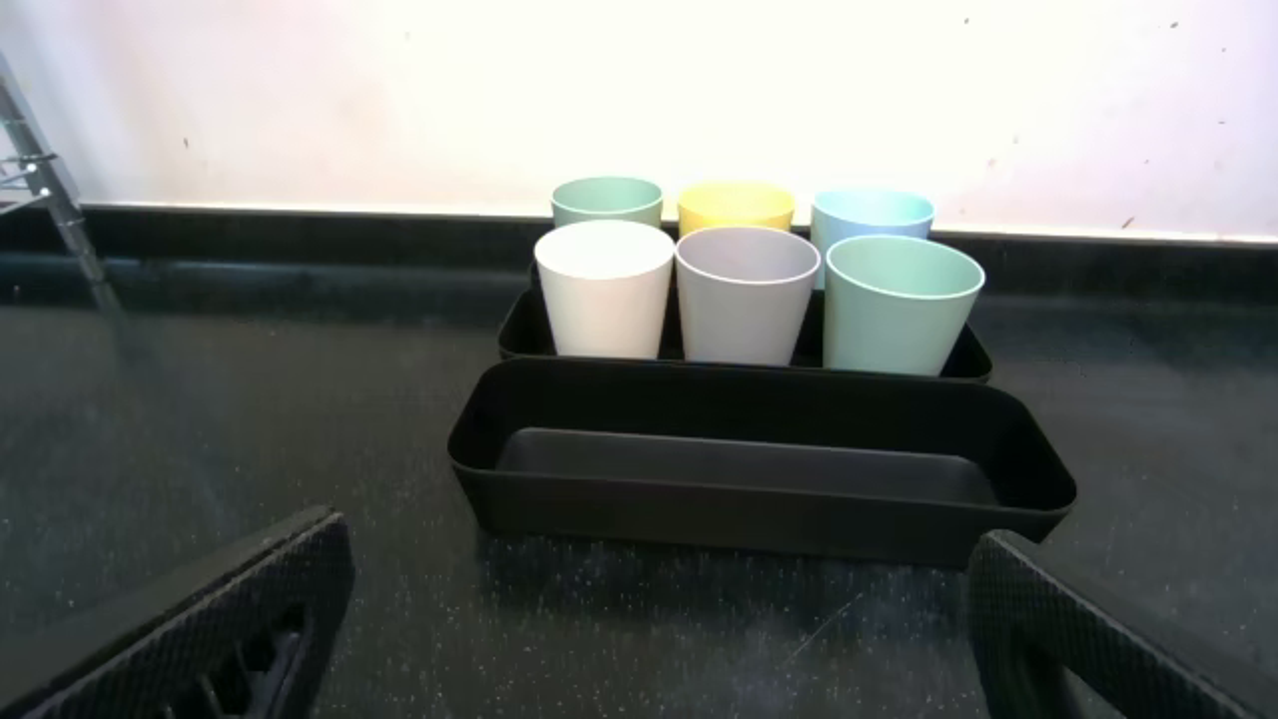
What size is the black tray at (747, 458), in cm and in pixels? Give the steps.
Real size ≈ 28.0 cm
Opposite edges: (452, 434), (1073, 483)
Size in the image = √((1073 - 452)² + (483 - 434)²) = 623 px
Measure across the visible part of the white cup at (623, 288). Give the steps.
Real size ≈ 7.4 cm
Opposite edges: (542, 285), (668, 291)
Size in the image = √((668 - 542)² + (291 - 285)²) = 126 px
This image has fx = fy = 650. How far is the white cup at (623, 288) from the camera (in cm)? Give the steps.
Distance from the camera = focal length × real size / size in the image = 650 × 7.4 / 126 = 38.2 cm
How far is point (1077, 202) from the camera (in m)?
0.54
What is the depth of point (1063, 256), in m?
0.53
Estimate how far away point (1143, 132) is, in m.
0.51
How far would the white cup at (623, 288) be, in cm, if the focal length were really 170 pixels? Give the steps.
Distance from the camera = focal length × real size / size in the image = 170 × 7.4 / 126 = 10.0 cm
